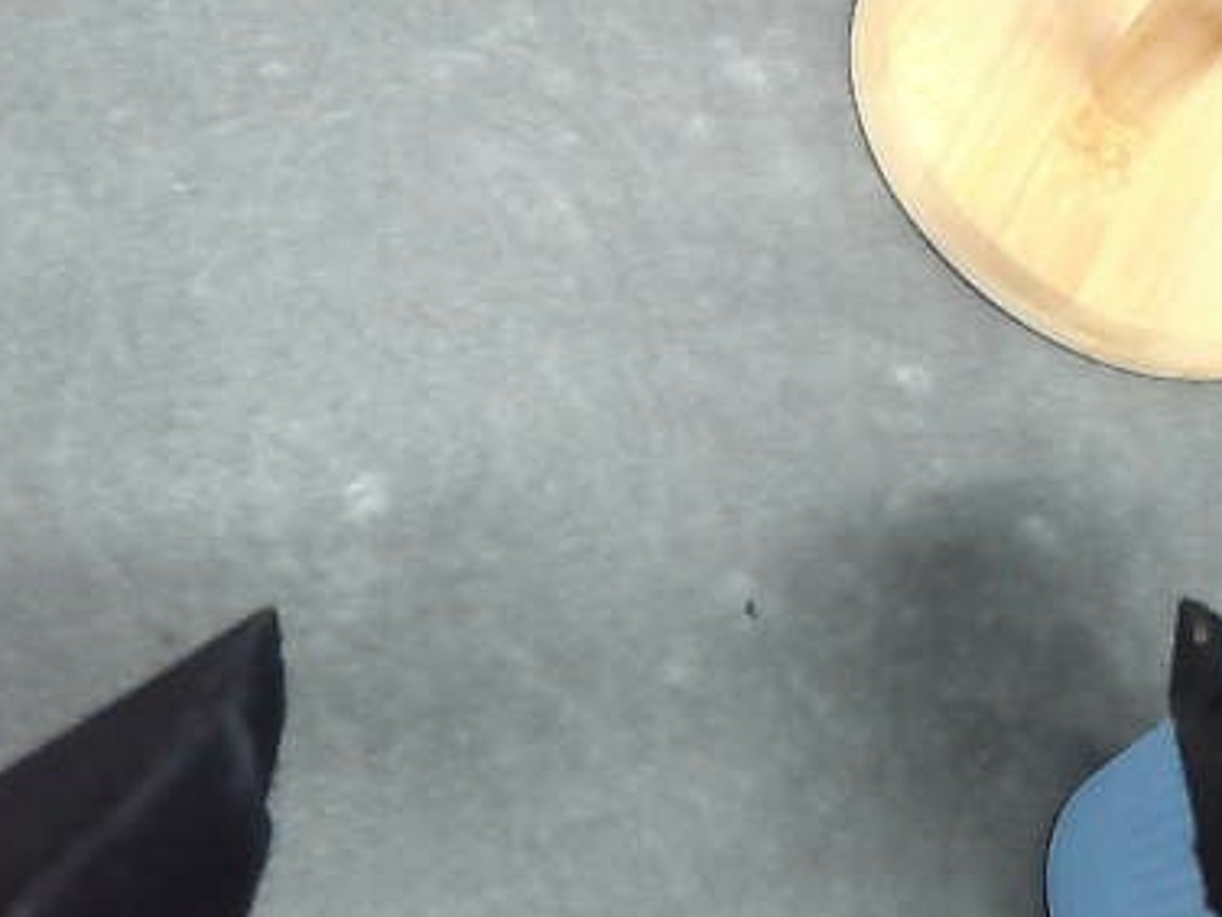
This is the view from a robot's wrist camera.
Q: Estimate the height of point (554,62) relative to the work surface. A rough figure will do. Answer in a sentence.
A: Relative to the work surface, the height of point (554,62) is 0 cm.
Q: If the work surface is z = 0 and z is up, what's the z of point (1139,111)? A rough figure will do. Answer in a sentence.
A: Relative to the work surface, the height of point (1139,111) is 2 cm.
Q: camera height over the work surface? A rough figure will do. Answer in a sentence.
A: The lens's height over the work surface is 28 cm.
